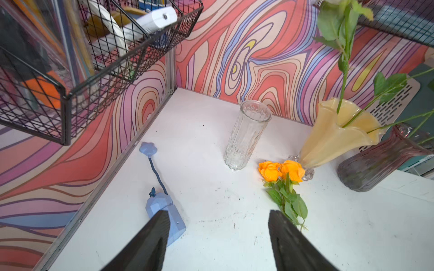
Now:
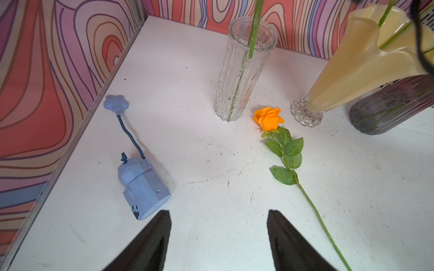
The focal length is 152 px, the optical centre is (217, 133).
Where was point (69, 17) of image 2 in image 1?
[131, 89]
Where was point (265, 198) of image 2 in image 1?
[267, 242]
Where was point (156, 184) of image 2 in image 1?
[177, 216]
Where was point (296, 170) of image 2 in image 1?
[293, 219]
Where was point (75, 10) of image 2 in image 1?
[135, 85]
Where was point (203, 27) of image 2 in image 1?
[217, 97]
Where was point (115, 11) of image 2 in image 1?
[157, 85]
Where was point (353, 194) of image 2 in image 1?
[349, 247]
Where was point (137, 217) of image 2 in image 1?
hidden
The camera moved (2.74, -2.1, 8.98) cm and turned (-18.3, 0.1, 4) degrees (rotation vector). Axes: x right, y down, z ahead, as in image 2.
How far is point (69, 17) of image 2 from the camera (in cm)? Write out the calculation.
In image 1: (131, 89)
Lens distortion: small, but non-square pixels can throw off triangulation
Estimated depth ≈ 30.8 cm
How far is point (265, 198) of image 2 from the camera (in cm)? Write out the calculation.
In image 1: (267, 242)
Lens distortion: small, but non-square pixels can throw off triangulation
Estimated depth ≈ 32.4 cm
